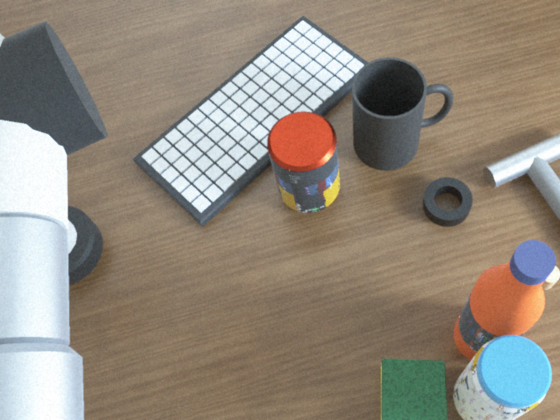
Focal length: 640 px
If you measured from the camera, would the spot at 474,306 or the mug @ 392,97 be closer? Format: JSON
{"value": "spot at 474,306"}

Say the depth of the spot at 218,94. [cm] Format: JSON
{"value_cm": 82.4}

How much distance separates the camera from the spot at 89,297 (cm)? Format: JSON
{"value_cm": 74.5}

